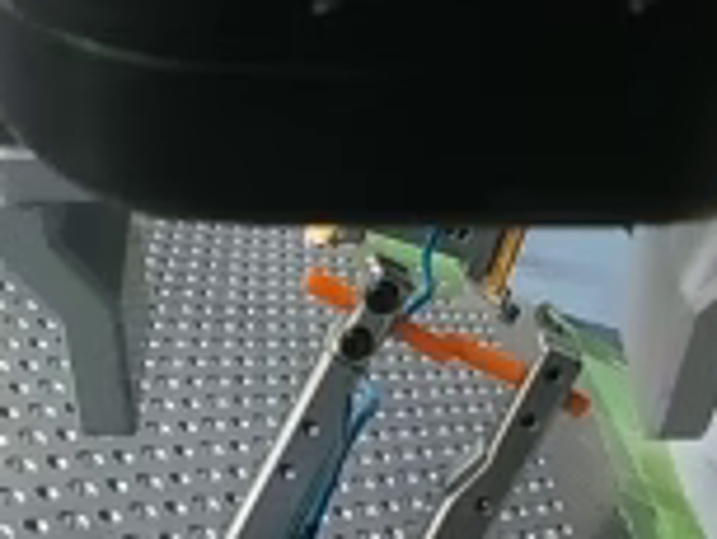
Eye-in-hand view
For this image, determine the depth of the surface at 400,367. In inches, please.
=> 25.9
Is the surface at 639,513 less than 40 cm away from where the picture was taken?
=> No
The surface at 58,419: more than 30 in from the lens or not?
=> No
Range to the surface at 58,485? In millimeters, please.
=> 426
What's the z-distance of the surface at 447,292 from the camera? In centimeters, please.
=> 80.7
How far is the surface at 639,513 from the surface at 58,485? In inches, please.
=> 11.5
